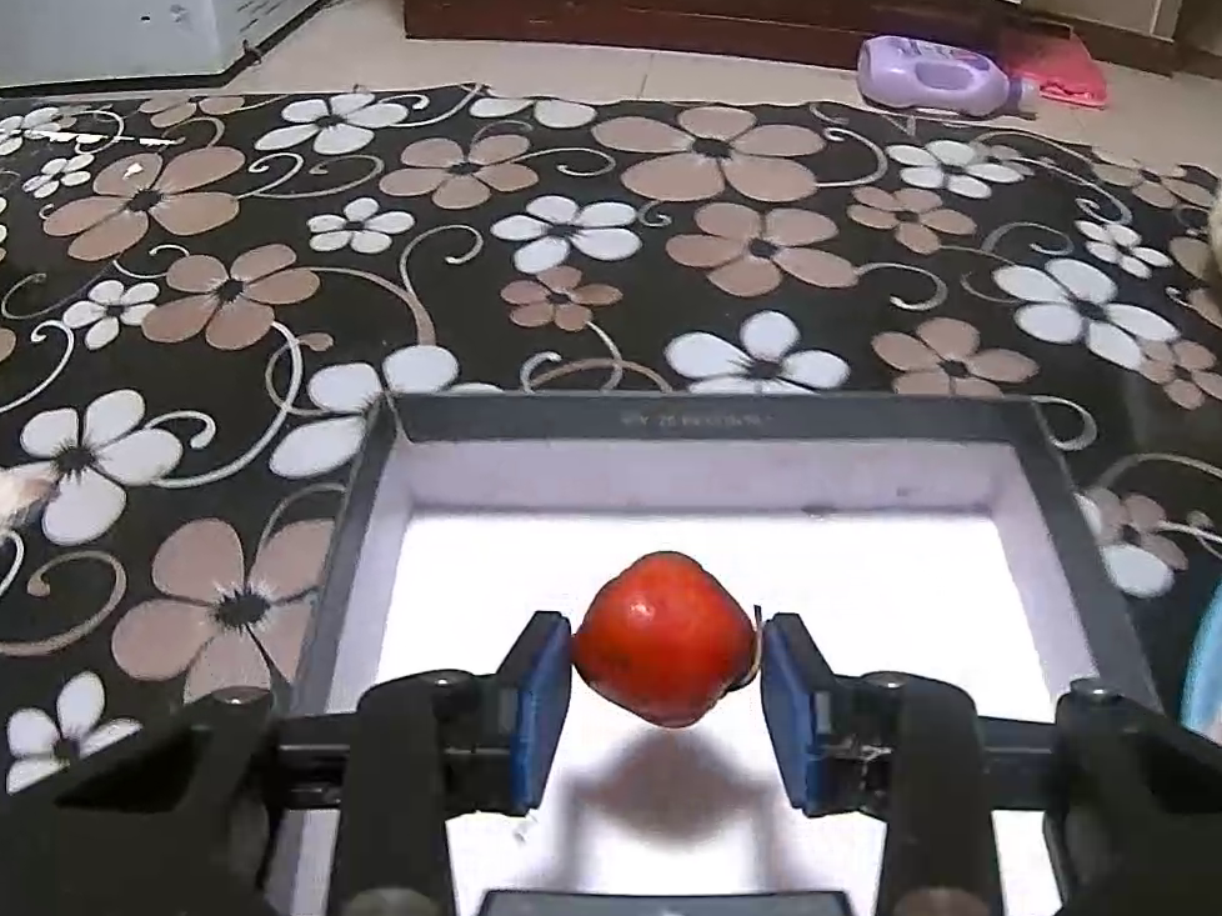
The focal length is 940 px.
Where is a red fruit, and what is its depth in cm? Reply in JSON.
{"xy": [661, 652], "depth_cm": 14.7}
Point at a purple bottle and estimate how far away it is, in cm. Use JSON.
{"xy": [932, 74], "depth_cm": 149.9}
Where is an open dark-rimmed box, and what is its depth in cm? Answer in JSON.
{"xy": [1060, 495], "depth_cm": 22.2}
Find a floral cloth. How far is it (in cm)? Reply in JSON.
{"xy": [420, 234], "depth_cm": 36.7}
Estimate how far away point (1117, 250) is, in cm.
38.7
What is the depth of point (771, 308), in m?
0.340
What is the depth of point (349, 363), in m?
0.306
